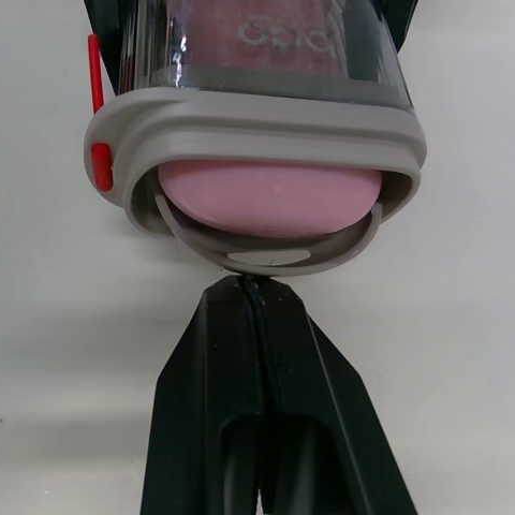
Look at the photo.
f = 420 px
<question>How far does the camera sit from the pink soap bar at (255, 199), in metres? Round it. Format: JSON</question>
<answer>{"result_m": 0.08}</answer>
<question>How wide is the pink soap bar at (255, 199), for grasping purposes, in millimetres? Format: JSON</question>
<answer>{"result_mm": 13}</answer>
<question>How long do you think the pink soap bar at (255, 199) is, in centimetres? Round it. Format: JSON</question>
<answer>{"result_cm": 4}</answer>
